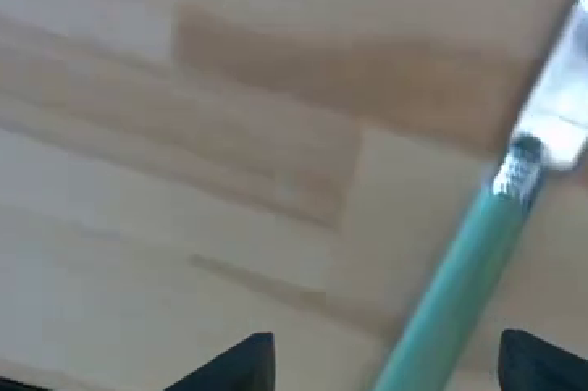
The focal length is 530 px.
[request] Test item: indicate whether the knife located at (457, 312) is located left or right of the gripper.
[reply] Right
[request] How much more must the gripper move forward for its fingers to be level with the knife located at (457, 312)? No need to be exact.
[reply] 3 centimetres
